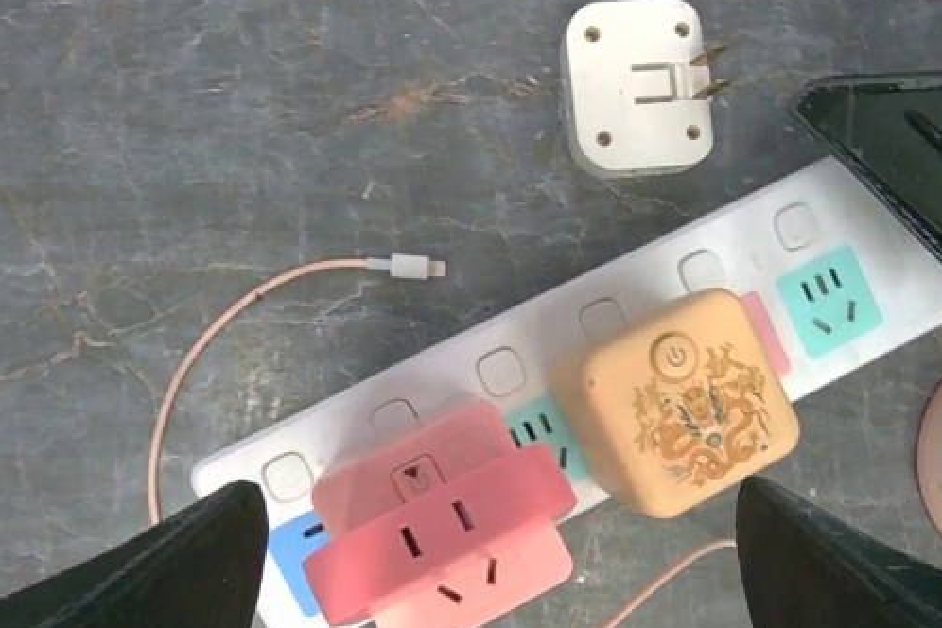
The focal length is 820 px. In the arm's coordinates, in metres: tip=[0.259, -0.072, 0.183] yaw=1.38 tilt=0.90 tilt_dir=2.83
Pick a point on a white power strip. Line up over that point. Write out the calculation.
White power strip: pixel (804, 244)
Going straight down, the gripper lands at: (466, 476)
Error right in the picture ≈ 0.137 m
Error up in the picture ≈ 0.078 m
Picture right, in the arm's axes = (cos(yaw), sin(yaw)) = (cos(1.38), sin(1.38)) = (0.190, 0.982)
Picture up, in the arm's axes = (-sin(yaw), cos(yaw)) = (-0.982, 0.190)
Move = error right × picture right + error up × picture up = 0.137 × (0.190, 0.982) + 0.078 × (-0.982, 0.190) = (-0.051, 0.149) m
Target = tip + move = (0.259, -0.072) + (-0.051, 0.149) = (0.208, 0.077) m
Length of the move = √((-0.051)² + 0.149²) = 0.157 m
Lined up before moving (within 0.02 m)? 0.157 ≥ 0.02, so no
